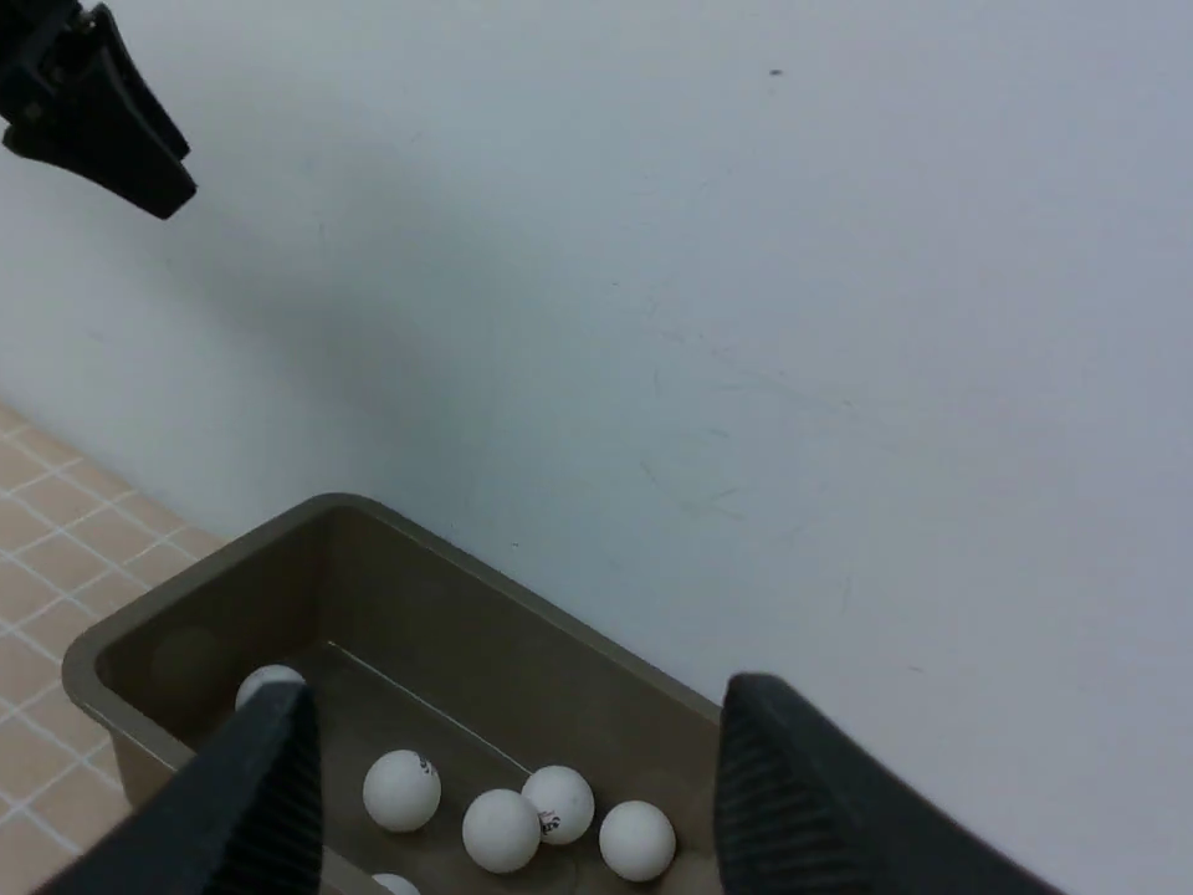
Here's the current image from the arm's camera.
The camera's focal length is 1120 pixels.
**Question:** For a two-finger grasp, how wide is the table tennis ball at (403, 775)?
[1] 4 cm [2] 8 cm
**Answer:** 1

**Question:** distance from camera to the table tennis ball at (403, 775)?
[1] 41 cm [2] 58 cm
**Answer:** 2

